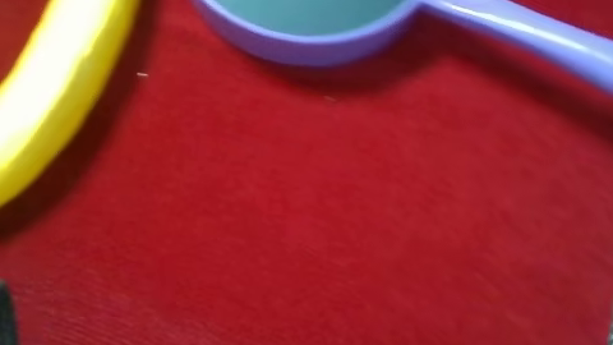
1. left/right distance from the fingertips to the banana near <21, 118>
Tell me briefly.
Estimate: 117 millimeters to the left.
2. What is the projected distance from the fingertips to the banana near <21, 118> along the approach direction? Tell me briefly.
232 millimeters ahead.
